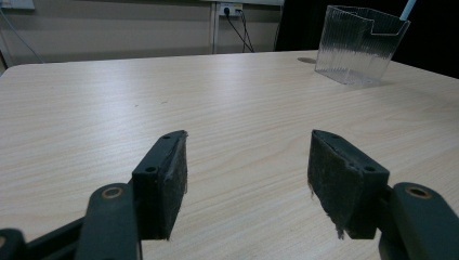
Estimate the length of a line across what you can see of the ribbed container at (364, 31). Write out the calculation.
Actual size ≈ 12.4 cm
Edges: (321, 39), (394, 54)
Apparent size = √((394 − 321)² + (54 − 39)²) = 75 px
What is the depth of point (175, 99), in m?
0.301
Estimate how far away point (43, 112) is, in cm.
24.7
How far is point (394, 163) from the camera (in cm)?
22.6
